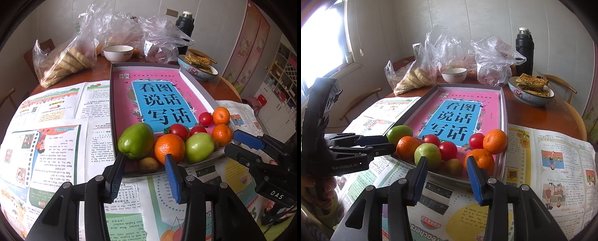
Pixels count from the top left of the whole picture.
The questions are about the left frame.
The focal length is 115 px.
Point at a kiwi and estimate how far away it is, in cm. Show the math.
Location: (148, 164)
Edge pixels: (138, 167), (158, 163)
Apparent size = √((158 - 138)² + (167 - 163)²) = 20 px
Actual size ≈ 2.5 cm
Distance = focal length × actual size / apparent size = 115 × 2.5 / 20 = 14.4 cm
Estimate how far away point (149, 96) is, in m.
0.248
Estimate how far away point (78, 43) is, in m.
0.253
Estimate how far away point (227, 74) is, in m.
1.311
